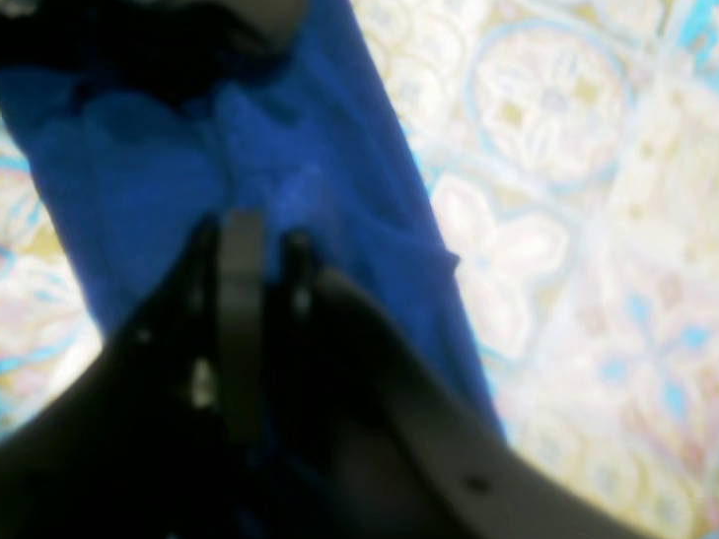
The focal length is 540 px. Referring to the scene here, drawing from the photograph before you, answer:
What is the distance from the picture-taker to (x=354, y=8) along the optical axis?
25.2cm

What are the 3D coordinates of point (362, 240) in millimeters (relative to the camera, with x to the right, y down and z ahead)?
(0, -11, 221)

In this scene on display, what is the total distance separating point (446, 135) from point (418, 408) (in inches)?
7.93

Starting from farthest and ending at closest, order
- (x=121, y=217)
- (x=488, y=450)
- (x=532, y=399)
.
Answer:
(x=532, y=399)
(x=121, y=217)
(x=488, y=450)

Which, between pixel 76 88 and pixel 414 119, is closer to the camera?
pixel 76 88

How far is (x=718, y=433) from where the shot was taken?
266 millimetres

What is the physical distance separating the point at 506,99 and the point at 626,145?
0.199ft

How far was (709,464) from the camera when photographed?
10.32 inches

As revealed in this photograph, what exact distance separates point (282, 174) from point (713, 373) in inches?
8.25

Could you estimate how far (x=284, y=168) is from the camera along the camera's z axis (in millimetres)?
218

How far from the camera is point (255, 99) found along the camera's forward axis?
224mm

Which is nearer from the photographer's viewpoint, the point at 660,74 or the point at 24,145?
the point at 24,145

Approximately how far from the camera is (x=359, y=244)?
0.22 m

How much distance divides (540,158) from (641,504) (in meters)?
0.15

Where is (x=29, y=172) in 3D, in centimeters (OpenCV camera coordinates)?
(-13.2, -3.9, 19.7)

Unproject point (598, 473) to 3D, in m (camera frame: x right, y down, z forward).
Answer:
(0.097, 0.086, 0.247)

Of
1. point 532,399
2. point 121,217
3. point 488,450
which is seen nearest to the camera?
point 488,450

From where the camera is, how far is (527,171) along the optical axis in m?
0.26

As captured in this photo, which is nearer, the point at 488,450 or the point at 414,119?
the point at 488,450

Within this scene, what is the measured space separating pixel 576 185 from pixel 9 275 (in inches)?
9.70

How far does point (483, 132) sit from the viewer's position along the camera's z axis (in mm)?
259

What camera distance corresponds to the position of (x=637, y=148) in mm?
280

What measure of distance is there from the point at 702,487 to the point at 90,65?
1.028 ft
